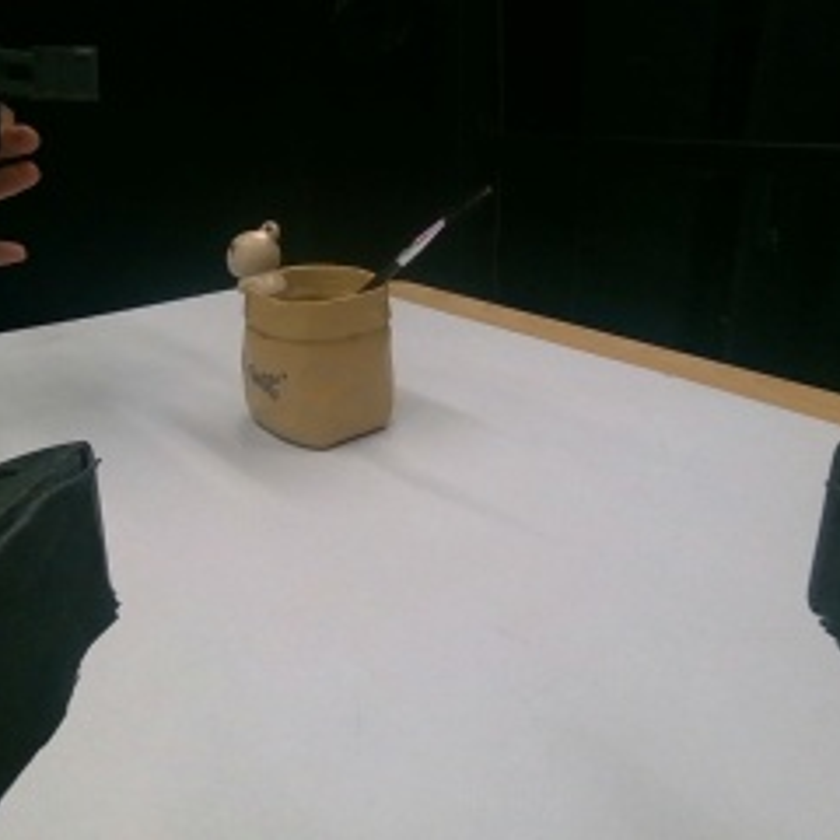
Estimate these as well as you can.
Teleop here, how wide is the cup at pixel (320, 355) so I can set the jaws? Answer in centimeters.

Roughly 7.5 centimeters.

